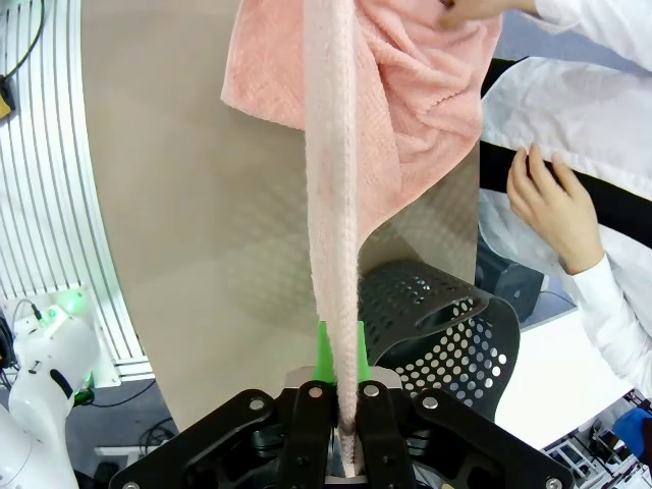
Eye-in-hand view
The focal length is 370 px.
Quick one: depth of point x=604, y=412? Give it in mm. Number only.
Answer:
1917
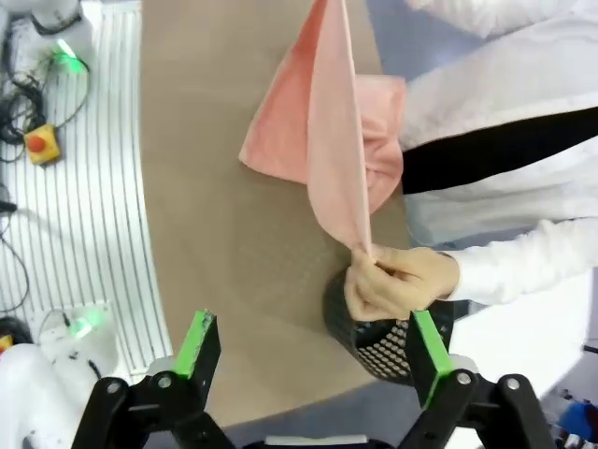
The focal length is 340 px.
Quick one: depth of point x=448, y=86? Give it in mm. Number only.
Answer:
670
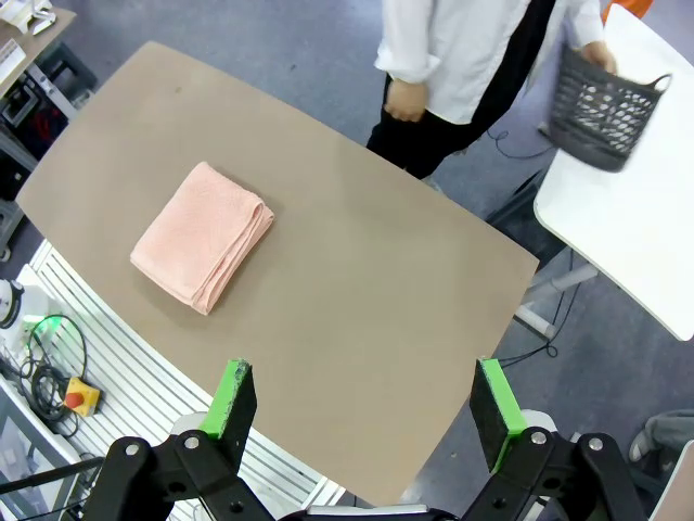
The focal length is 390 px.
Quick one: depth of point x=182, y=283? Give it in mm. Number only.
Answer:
681
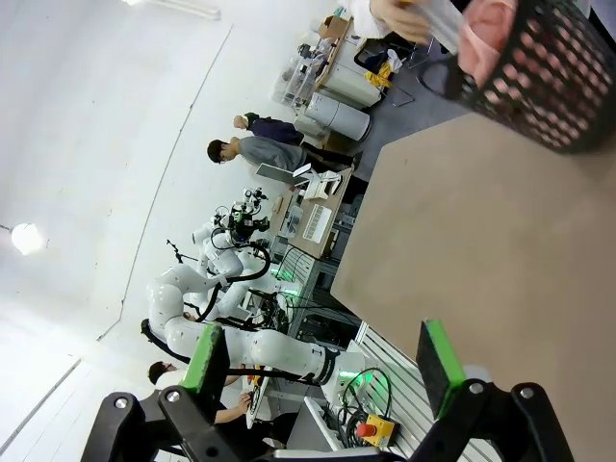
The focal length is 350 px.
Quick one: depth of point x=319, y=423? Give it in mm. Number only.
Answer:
1125
